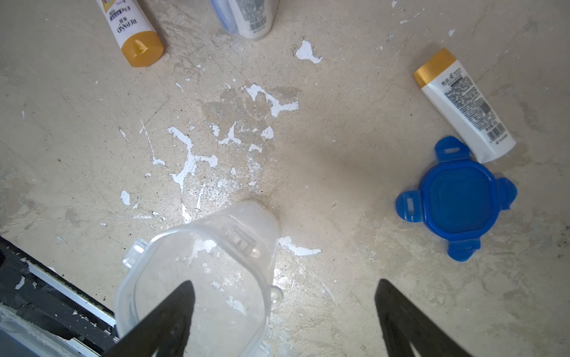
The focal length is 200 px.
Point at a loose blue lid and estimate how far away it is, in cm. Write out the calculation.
Position in the image: (453, 198)
Endpoints: (432, 231), (481, 164)
Apparent span = √((481 - 432)² + (231 - 164)²) = 83 px
Real span ≈ 8.7 cm
Distance from the camera = focal length × real span / apparent span = 200 × 8.7 / 83 = 21.0 cm
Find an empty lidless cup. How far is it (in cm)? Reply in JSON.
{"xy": [201, 278], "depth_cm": 24.5}
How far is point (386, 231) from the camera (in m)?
0.23
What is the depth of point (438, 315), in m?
0.23
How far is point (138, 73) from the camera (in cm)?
24.4
